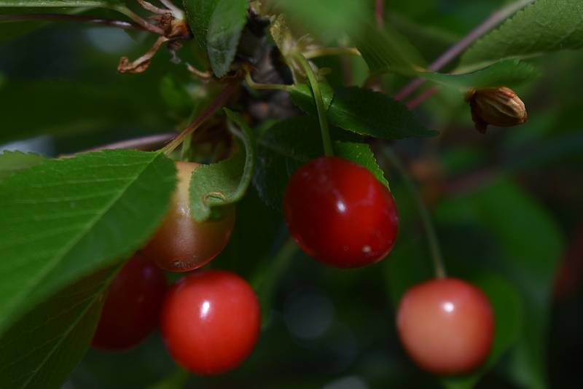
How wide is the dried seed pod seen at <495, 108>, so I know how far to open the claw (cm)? 0.8 centimetres
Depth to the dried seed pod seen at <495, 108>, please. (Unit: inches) 6.8 inches
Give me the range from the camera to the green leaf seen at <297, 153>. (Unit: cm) 17.9 centimetres
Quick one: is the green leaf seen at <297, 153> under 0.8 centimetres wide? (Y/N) N
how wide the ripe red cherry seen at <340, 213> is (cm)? 1.9 centimetres
